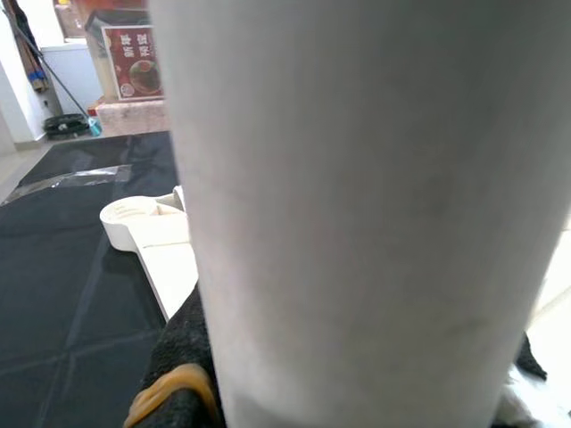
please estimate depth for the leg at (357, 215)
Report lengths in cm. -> Roughly 4.4 cm from the viewpoint.
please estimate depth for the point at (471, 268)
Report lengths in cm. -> Roughly 4.7 cm from the viewpoint.
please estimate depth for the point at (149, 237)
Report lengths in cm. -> Roughly 34.5 cm from the viewpoint.
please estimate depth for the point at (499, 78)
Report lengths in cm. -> Roughly 3.8 cm from the viewpoint.
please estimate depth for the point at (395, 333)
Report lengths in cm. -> Roughly 5.1 cm from the viewpoint.
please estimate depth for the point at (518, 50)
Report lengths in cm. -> Roughly 3.8 cm from the viewpoint.
